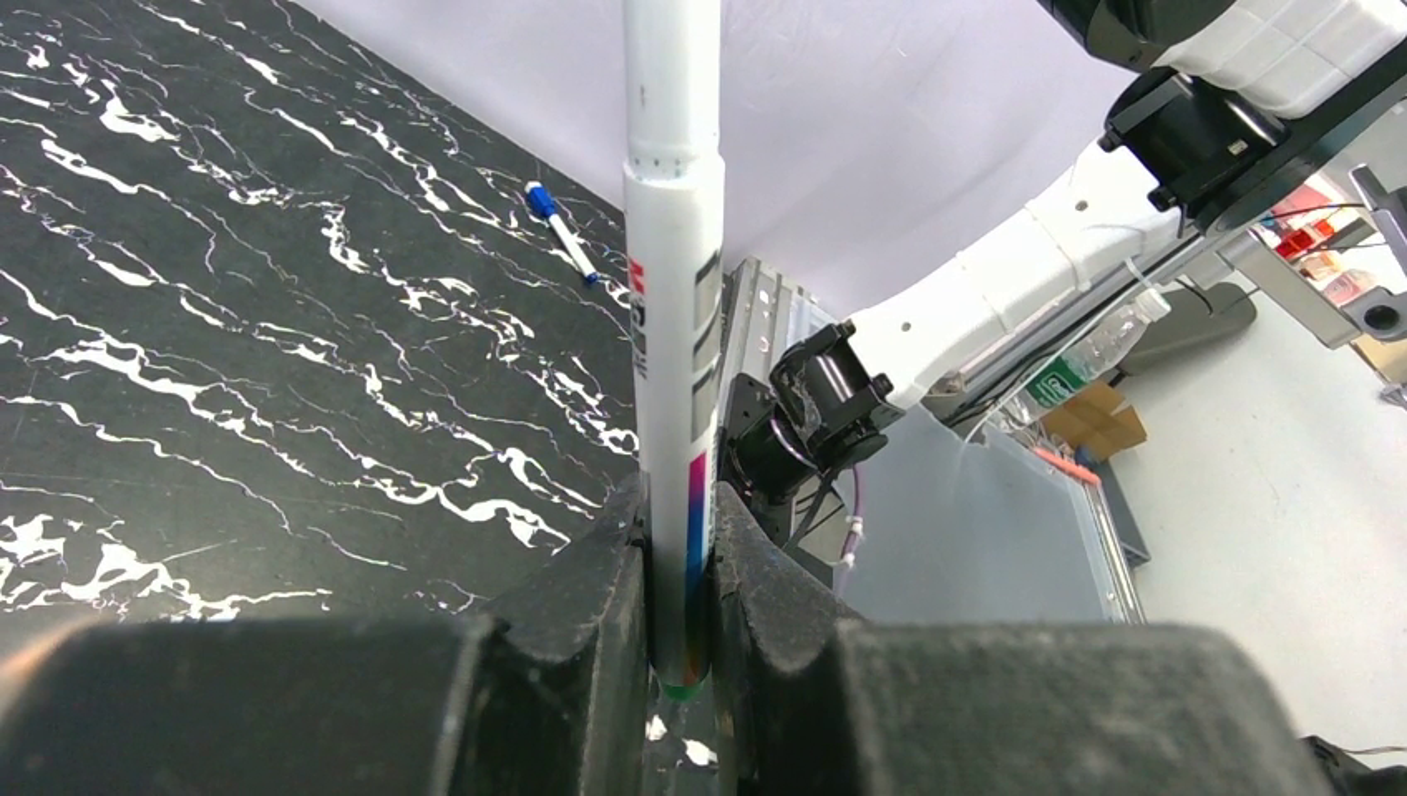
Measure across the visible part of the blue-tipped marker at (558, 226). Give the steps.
True span ≈ 10.7 cm
Endpoints: (528, 185), (598, 280)
Apparent span = √((598 - 528)² + (280 - 185)²) = 118 px
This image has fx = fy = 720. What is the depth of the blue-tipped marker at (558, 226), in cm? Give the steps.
Distance = focal length × true span / apparent span = 720 × 10.7 / 118 = 65.3 cm
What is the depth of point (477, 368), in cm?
49.0
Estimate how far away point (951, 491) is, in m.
0.743
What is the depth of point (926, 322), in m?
0.460
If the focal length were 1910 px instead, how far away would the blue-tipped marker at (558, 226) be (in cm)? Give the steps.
Distance = focal length × true span / apparent span = 1910 × 10.7 / 118 = 173.2 cm
